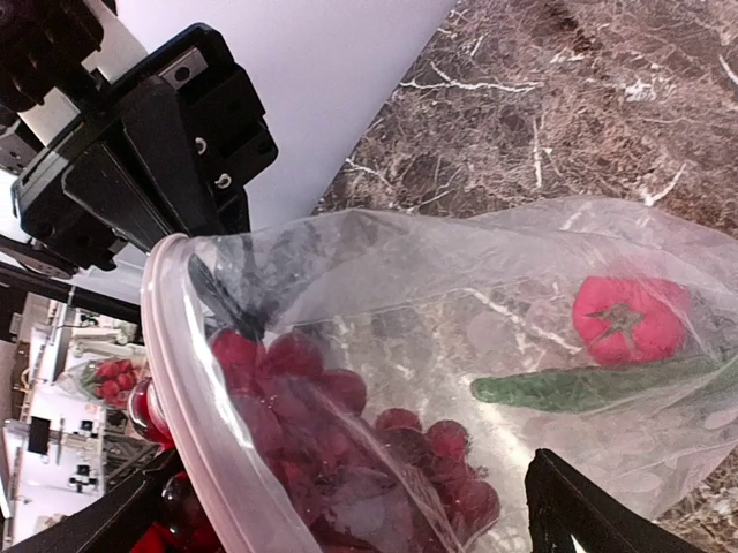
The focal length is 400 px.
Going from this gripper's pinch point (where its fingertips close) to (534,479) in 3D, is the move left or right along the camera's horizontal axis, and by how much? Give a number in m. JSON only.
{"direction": "right", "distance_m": 0.047}

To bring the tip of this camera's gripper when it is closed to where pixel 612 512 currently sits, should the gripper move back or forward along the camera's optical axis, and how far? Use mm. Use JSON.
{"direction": "back", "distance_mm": 35}

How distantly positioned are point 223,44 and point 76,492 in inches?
141.76

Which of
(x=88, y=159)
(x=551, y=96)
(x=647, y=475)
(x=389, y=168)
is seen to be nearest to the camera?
(x=88, y=159)

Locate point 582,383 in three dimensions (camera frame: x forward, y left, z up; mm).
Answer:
(248, -163, -77)

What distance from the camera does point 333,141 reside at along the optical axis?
675 millimetres

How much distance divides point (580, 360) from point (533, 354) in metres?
0.041

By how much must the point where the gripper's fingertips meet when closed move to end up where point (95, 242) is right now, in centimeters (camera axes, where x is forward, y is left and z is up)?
(4.0, 10.6, 6.6)

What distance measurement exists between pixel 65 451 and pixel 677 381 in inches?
146.36

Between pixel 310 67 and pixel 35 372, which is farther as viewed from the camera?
pixel 35 372

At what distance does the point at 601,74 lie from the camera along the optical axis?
0.312 m

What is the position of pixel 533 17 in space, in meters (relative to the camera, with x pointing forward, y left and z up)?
(0.401, -0.227, 0.337)

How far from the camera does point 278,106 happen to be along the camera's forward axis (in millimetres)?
607

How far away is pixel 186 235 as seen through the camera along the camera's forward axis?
3.89 inches

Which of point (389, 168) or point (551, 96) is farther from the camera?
point (389, 168)

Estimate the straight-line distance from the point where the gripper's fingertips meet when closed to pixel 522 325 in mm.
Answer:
250

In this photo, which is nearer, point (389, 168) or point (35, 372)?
point (389, 168)

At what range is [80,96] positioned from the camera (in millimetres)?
104

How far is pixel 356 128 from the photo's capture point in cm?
67.6

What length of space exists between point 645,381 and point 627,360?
0.068 ft

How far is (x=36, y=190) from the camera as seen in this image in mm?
100

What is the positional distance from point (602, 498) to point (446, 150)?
0.456m

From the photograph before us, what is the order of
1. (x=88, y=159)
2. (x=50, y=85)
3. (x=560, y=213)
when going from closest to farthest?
1. (x=50, y=85)
2. (x=88, y=159)
3. (x=560, y=213)

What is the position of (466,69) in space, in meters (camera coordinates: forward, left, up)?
(0.481, -0.149, 0.287)

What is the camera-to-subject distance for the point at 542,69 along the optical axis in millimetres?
375

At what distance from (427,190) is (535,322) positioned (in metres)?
0.235

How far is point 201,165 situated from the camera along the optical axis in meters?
0.108
